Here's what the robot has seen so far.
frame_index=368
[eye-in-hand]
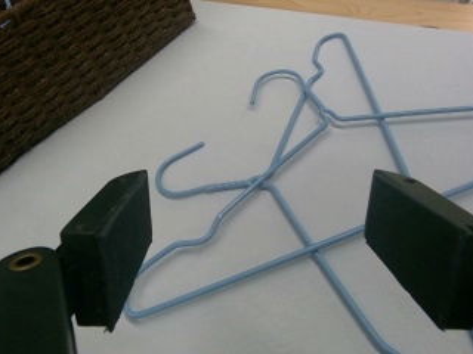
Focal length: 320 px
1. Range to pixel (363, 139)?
27.3 cm
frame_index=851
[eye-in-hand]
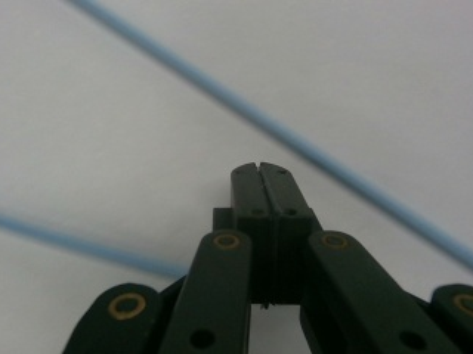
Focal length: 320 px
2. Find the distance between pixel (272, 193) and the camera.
8.1 cm
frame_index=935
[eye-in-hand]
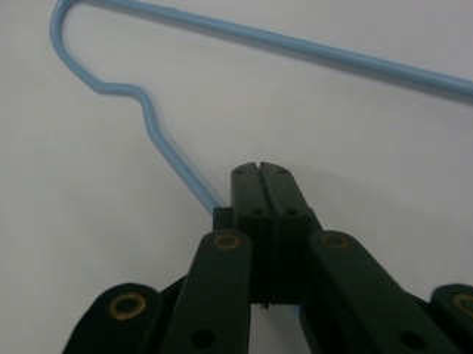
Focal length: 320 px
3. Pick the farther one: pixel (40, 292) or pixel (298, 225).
pixel (40, 292)
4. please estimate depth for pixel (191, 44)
13.2 cm
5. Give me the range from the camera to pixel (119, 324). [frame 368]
21.2 cm
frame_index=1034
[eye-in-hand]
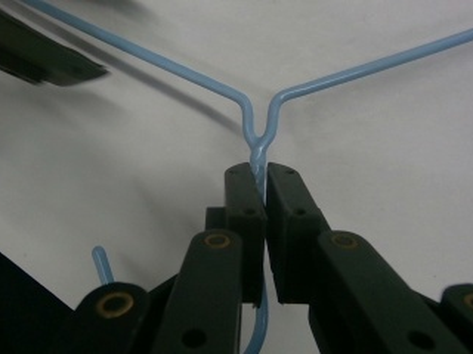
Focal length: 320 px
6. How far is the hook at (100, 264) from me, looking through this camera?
14.9 cm
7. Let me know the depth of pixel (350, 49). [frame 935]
11.5 cm
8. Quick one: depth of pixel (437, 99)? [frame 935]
10.5 cm
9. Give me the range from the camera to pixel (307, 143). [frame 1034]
14.7 cm
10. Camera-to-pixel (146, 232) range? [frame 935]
12.2 cm
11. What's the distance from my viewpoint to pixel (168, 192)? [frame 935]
12.2 cm
